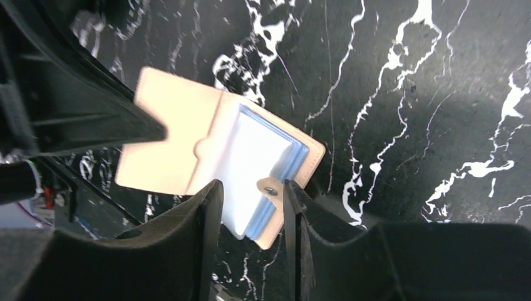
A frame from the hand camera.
Would the hand remain short of the card holder at (169,138) following a 2.7 centimeters forward move along its axis? (Y/N) Y.
Should the hand be moved left or right to match up with the card holder at (169,138)? left
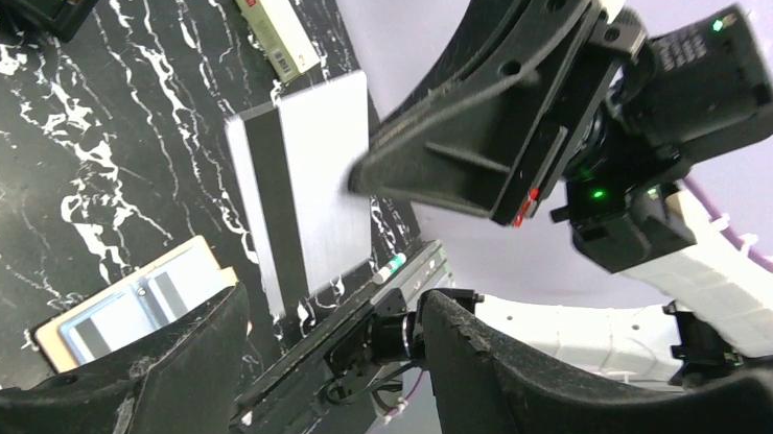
Would the hand remain short of the card following a 2.2 centimeters forward move along its axis? (Y/N) Y.
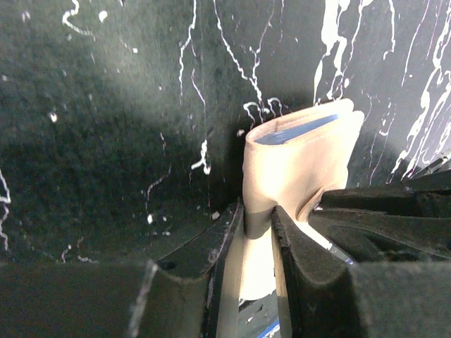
Would the hand remain short of the card holder at (299,165) following a 2 centimeters forward move along its axis? (Y/N) N.
